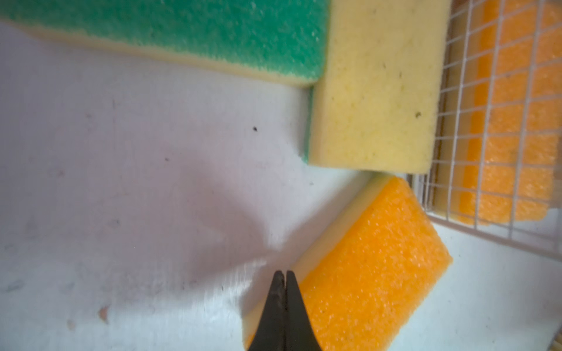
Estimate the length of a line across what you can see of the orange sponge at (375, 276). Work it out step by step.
Real span ≈ 6.8 cm
Edges: (325, 230), (413, 310)
Apparent span = sqrt((413 - 325)^2 + (310 - 230)^2) = 119 px
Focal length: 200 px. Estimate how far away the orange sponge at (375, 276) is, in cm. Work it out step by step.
Depth = focal length * real span / apparent span = 200 * 6.8 / 119 = 11.4 cm
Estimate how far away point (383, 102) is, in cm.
9.6
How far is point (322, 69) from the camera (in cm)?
8.9
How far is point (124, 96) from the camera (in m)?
0.085
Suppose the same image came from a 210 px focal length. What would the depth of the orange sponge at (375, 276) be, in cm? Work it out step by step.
Depth = focal length * real span / apparent span = 210 * 6.8 / 119 = 12.0 cm
